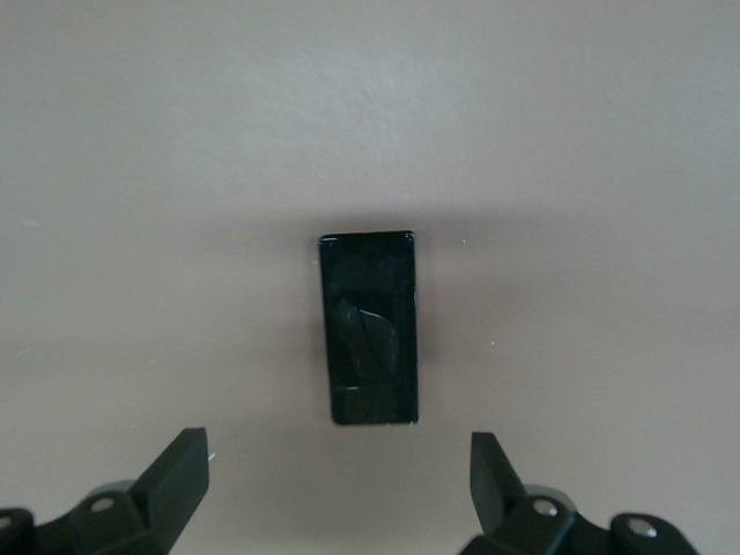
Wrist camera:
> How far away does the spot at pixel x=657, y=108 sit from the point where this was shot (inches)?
12.6 in.
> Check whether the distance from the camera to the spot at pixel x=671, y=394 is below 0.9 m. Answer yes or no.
Yes.
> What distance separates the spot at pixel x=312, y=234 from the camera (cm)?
34.2 cm.
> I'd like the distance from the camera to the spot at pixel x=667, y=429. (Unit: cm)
38.2 cm.
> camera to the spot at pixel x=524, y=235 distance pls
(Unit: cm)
34.2 cm.
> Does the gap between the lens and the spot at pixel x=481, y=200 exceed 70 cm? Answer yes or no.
No.
